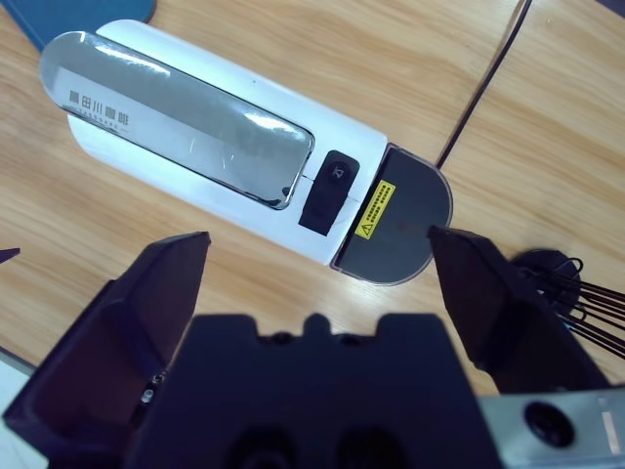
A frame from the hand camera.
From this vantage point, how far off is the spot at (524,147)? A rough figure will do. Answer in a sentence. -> In this image, the depth of the spot at (524,147) is roughly 366 millimeters.
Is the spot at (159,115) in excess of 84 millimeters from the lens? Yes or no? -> yes
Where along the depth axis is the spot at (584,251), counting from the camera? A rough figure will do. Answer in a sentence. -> The camera sees the spot at (584,251) at a depth of 381 millimeters.
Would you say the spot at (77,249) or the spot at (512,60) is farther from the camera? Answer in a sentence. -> Looking at the spot at (77,249) and the spot at (512,60), the one further back is the spot at (77,249).
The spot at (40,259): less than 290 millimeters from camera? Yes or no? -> no
